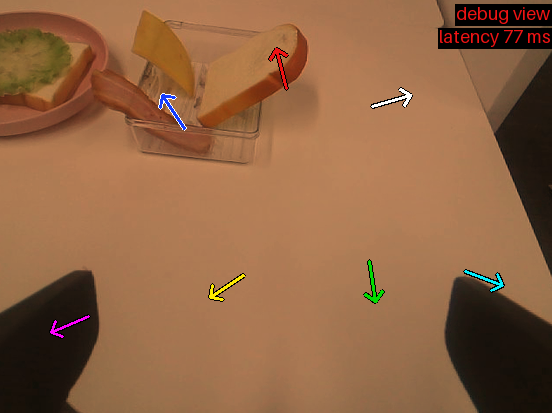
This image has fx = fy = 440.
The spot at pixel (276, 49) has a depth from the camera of 446 mm.
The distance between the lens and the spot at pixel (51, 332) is 96 mm.
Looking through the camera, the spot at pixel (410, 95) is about 550 mm away.
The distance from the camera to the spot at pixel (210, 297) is 365 mm.
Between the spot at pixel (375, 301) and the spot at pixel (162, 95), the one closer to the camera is the spot at pixel (375, 301).
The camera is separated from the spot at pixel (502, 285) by 393 mm.
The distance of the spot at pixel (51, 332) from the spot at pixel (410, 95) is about 531 mm.
